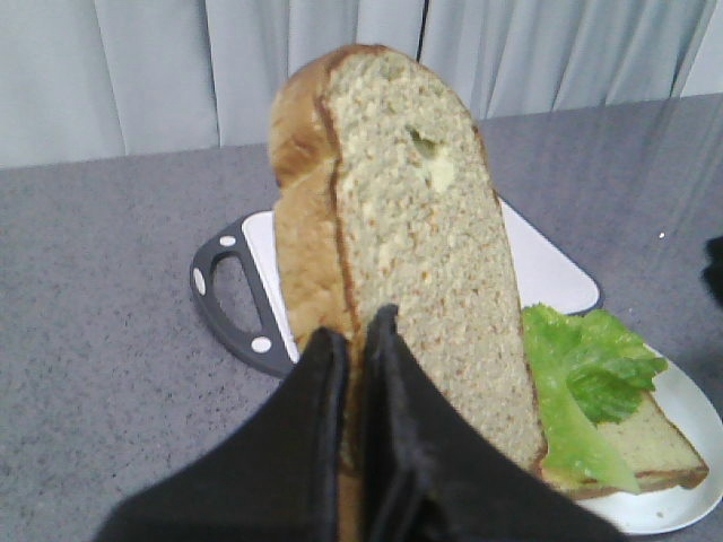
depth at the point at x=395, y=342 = 11.1 cm
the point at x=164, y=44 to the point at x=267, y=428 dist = 64.6 cm
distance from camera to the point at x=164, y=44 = 63.3 cm
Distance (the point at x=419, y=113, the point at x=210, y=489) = 11.7 cm
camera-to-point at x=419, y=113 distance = 15.4 cm
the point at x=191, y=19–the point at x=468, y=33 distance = 37.5 cm
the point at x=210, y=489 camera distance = 6.1 cm
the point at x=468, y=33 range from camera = 78.0 cm
